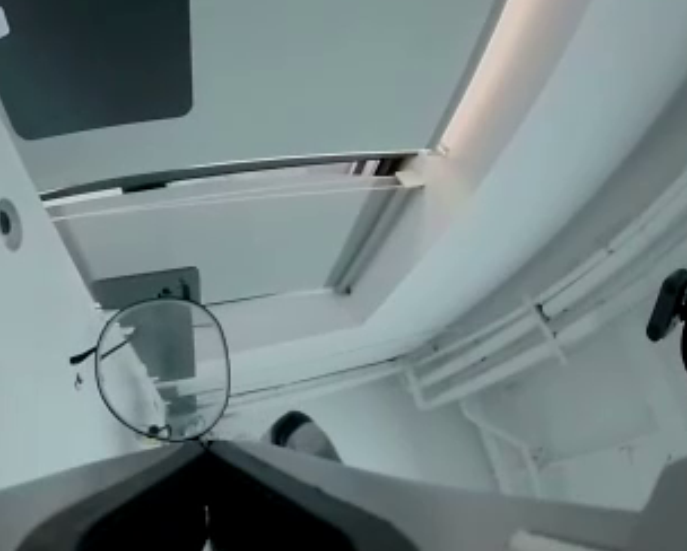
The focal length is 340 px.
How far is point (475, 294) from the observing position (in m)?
1.69

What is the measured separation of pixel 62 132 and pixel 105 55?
116 mm

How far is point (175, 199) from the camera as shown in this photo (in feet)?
2.49

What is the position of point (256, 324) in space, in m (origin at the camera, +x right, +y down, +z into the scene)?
(-0.344, 0.199, 1.350)

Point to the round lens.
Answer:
(163,371)

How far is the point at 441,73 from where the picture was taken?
0.71 metres

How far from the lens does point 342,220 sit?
3.589 feet

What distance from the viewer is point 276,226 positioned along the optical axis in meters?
0.99

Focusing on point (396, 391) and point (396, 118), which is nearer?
point (396, 118)

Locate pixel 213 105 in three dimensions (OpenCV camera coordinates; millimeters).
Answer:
(-210, -306, 535)

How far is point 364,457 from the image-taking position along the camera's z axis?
2.01 meters

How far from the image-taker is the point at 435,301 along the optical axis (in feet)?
4.99

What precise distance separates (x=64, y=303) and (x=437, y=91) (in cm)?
87.2

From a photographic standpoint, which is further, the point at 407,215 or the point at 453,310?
the point at 453,310

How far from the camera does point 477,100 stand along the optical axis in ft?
2.76

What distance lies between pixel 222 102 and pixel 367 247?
814mm

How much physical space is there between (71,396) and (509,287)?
1837 mm

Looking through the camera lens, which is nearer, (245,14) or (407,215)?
(245,14)
